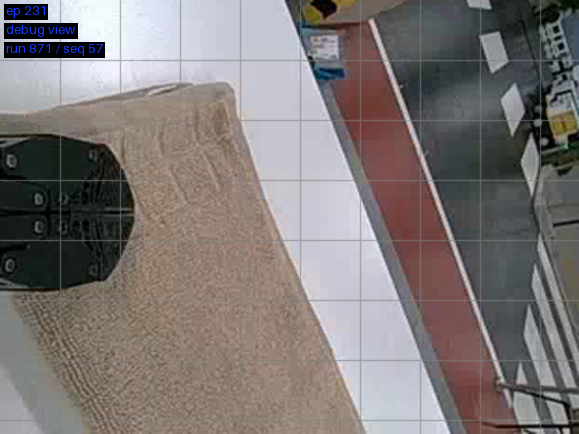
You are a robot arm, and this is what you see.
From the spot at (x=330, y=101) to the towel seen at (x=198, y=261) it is 1.93 meters.
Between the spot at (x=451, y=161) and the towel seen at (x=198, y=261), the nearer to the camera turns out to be the towel seen at (x=198, y=261).
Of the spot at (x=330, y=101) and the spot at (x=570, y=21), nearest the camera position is the spot at (x=330, y=101).
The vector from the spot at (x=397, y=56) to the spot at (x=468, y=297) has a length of 1.85 meters.
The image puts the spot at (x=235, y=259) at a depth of 0.27 meters.
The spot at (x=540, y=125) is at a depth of 7.68 meters.
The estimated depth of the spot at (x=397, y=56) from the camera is 2.98 meters.
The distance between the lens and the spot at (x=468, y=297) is 3.05 meters.
